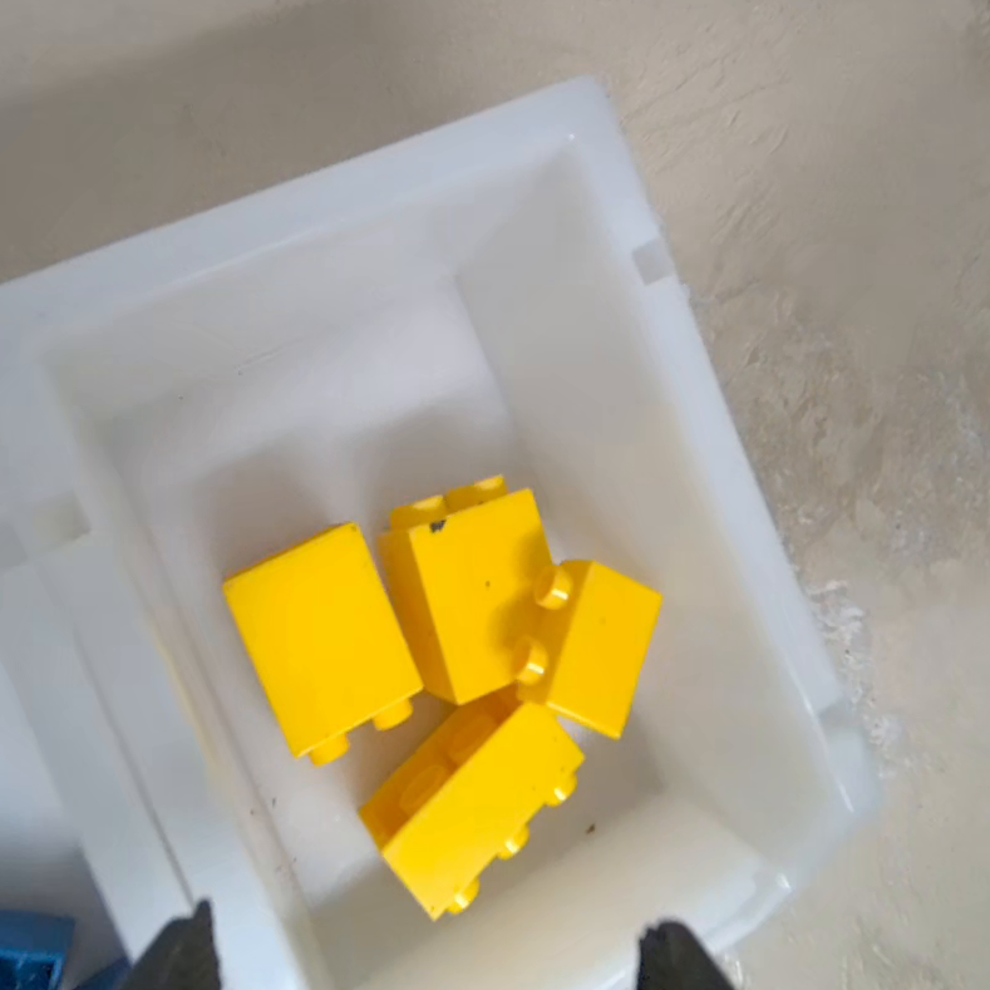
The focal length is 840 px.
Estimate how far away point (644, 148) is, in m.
0.241
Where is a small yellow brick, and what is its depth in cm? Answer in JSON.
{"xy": [311, 612], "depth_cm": 17.6}
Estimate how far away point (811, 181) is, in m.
0.254
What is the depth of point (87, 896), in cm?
19.3
